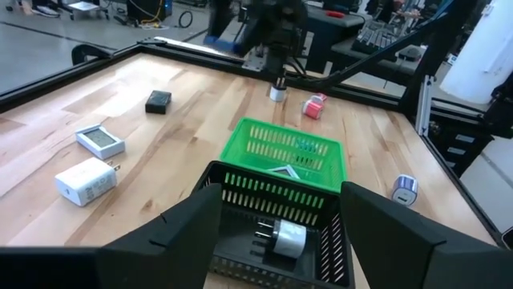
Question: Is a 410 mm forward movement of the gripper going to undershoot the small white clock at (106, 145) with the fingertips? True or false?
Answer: false

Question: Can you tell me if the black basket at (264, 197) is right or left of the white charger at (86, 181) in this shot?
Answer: right

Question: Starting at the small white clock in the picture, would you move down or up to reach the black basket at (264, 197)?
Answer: down

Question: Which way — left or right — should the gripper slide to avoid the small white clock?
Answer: right

